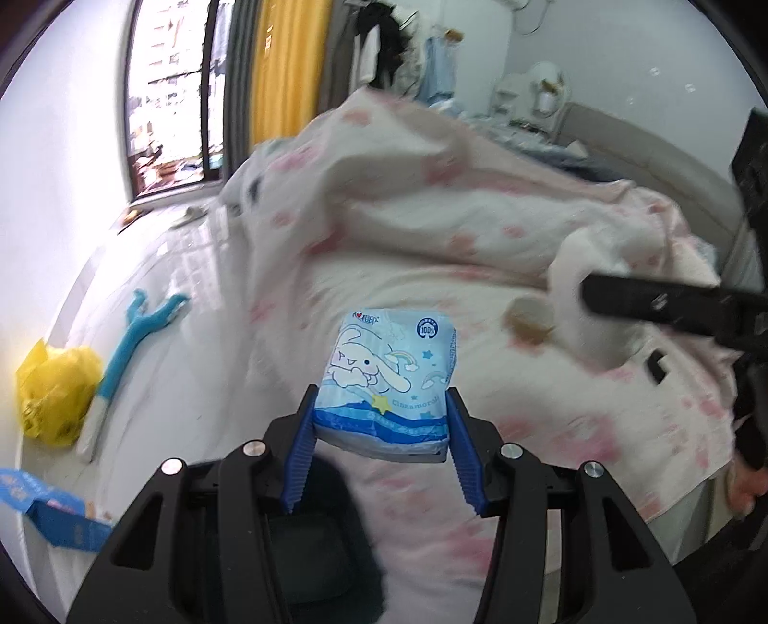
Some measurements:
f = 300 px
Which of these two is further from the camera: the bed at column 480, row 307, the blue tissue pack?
the bed
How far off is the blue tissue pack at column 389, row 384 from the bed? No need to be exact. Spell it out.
seventeen centimetres
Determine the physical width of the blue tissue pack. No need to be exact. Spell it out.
five centimetres
